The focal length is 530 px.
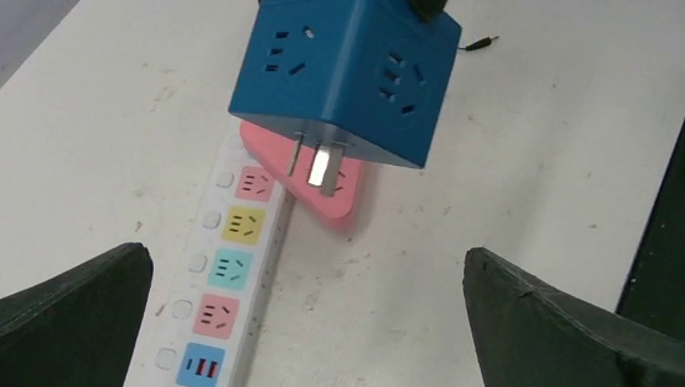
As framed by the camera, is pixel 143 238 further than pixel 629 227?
Yes

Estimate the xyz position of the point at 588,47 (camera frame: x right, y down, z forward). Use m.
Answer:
(0.249, -0.148, 0.547)

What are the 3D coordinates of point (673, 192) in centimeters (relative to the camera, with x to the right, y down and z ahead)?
(28.7, -0.1, 46.9)

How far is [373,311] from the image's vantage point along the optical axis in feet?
1.499

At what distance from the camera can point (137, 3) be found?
2.165ft

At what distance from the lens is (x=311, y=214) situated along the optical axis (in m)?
0.504

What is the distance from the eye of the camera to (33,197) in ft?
1.810

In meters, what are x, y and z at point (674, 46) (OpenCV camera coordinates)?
(0.329, -0.146, 0.535)

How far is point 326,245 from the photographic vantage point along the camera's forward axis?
489 millimetres

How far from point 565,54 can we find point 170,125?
419 millimetres

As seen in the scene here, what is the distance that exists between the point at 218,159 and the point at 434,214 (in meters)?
0.212

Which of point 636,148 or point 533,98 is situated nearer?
point 636,148

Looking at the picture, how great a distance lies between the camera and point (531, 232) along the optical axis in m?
0.471

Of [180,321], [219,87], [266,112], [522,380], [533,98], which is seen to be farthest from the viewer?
[219,87]

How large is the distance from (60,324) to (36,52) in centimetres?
66.9

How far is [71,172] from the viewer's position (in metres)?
0.560

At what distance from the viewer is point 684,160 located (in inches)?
18.94

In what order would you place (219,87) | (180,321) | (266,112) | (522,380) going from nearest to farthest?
1. (522,380)
2. (266,112)
3. (180,321)
4. (219,87)

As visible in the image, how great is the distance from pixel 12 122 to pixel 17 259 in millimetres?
179

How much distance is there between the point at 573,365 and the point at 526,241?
1.318ft

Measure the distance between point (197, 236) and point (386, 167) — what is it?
189mm

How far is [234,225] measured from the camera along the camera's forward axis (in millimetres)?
475

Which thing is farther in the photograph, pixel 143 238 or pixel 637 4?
pixel 637 4
